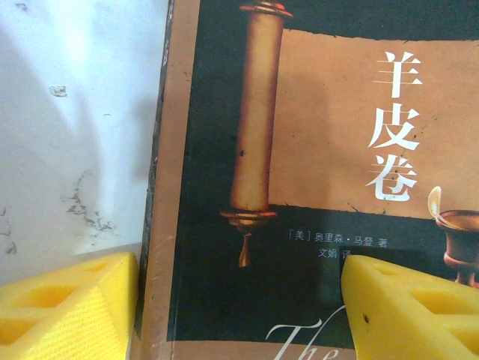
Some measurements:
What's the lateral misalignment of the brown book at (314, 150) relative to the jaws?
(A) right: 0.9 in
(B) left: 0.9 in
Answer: A
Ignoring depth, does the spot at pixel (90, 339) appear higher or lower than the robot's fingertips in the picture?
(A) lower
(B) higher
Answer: A
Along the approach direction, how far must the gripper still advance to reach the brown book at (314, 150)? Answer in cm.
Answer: 1.8 cm.
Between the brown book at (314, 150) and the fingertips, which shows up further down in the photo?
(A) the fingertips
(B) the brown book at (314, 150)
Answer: A
